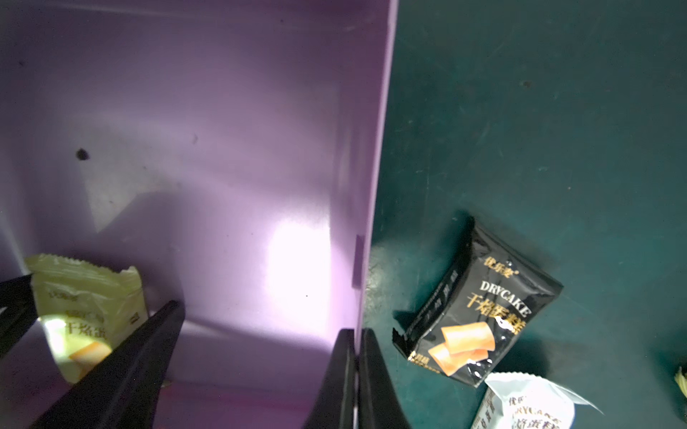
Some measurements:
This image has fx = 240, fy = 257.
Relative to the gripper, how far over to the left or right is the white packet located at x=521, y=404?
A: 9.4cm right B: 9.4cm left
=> A
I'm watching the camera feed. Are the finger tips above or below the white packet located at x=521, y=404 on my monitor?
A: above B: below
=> A
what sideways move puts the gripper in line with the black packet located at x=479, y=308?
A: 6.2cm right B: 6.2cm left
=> A
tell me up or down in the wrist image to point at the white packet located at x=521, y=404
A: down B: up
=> A
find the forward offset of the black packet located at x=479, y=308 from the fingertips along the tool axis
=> 2.2cm.
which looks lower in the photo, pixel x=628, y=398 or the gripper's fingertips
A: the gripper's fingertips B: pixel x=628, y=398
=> B
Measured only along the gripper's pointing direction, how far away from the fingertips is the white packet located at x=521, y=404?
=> 1.2cm.
